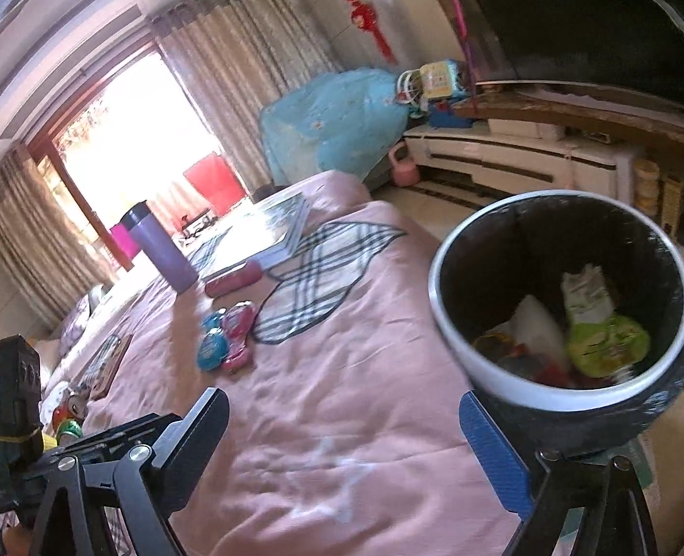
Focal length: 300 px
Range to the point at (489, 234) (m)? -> The camera is 0.245 m from the point at (489, 234).
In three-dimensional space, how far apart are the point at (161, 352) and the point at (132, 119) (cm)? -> It's about 354.1 cm.
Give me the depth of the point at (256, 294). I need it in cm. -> Looks like 36.3 cm.
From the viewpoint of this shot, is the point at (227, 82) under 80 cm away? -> No.
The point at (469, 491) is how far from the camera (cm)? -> It's 10.5 cm away.
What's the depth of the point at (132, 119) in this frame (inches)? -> The camera is 95.2 in from the point at (132, 119).
